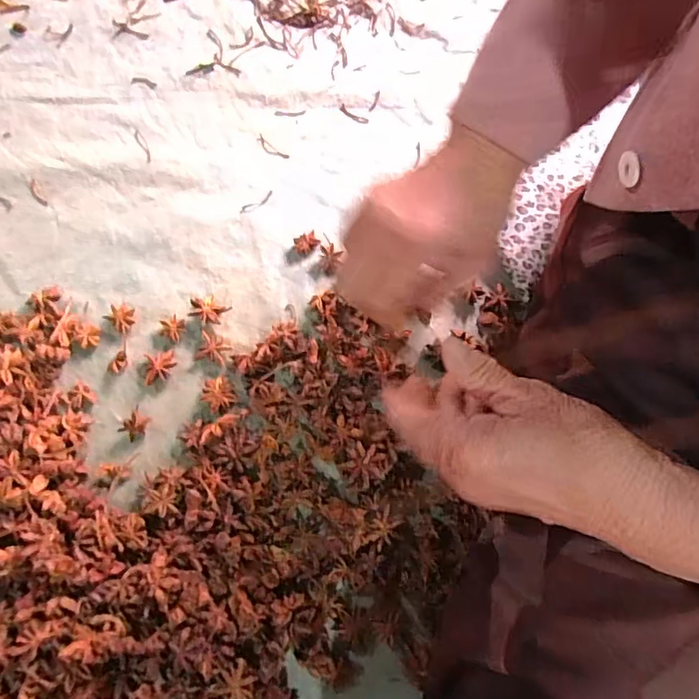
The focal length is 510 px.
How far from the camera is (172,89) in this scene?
0.47 metres

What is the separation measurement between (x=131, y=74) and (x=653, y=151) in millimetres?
452

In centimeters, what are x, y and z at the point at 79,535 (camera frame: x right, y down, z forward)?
(-18.8, 12.9, 35.1)

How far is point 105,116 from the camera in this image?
46.4 centimetres

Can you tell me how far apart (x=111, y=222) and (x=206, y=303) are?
116mm

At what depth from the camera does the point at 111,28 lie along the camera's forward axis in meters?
0.49

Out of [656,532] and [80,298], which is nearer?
[656,532]

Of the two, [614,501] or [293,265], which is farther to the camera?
[293,265]

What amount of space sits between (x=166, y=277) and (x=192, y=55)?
0.23m

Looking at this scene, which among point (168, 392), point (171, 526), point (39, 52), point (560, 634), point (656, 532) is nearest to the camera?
point (656, 532)

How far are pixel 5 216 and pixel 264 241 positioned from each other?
225mm

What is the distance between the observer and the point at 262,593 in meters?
0.36

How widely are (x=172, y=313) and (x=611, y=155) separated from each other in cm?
33.6

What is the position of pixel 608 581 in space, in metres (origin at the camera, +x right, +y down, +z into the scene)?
(0.130, 0.116, 0.253)

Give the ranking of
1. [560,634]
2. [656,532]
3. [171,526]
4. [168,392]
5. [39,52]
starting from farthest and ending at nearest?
[39,52], [168,392], [171,526], [560,634], [656,532]

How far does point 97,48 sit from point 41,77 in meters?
0.06

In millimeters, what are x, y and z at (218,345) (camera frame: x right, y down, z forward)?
(-105, -3, 407)

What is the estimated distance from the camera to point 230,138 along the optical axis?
461 mm

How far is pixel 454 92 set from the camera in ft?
1.56

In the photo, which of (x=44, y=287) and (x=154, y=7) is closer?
(x=44, y=287)

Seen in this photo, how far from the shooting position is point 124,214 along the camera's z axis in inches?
17.41

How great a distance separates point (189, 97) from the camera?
47.0 cm

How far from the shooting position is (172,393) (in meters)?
0.41
